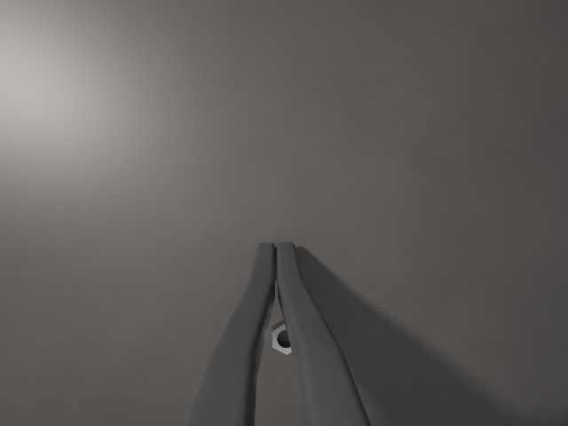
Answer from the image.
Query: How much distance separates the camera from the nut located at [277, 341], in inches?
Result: 5.6 inches, roughly.
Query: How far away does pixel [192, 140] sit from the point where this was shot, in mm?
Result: Estimated at 145 millimeters.
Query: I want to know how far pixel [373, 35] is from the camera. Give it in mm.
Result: Approximately 147 millimeters.
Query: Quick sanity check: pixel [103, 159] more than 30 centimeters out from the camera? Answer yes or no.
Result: No
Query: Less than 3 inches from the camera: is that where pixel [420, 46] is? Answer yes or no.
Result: No
